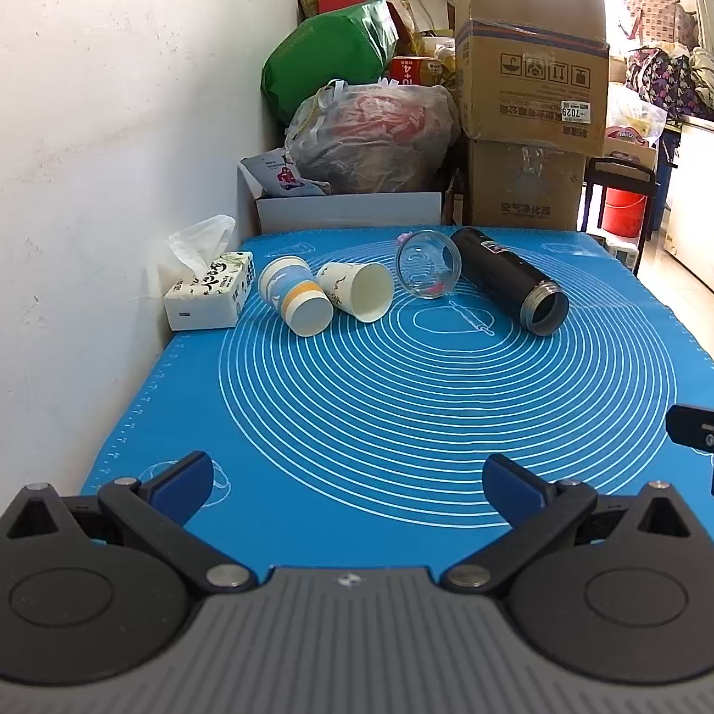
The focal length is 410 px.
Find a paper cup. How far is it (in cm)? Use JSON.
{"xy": [359, 288], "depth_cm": 45.7}
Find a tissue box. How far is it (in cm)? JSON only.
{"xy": [210, 303], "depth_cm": 47.2}
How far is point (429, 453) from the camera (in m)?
0.32
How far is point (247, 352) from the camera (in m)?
0.45
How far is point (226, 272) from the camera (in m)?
0.50
